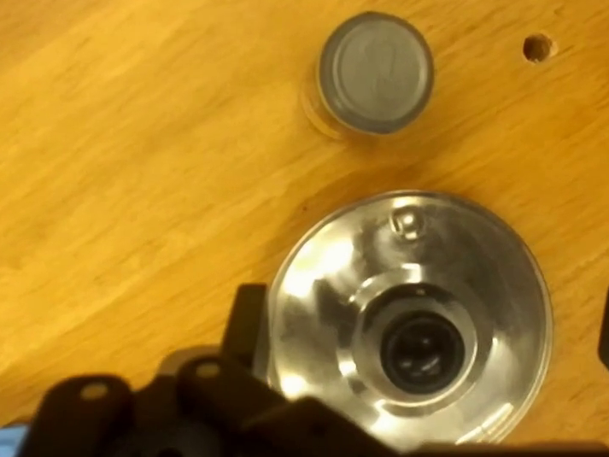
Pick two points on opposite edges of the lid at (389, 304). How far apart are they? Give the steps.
Actual span ≈ 9.3 cm
Edge pixels: (288, 257), (543, 376)
Span in the image = sqrt((543 - 288)^2 + (376 - 257)^2) = 281 px
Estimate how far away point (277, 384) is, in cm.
20.4
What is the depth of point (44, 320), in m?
0.21
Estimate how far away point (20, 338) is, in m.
0.21
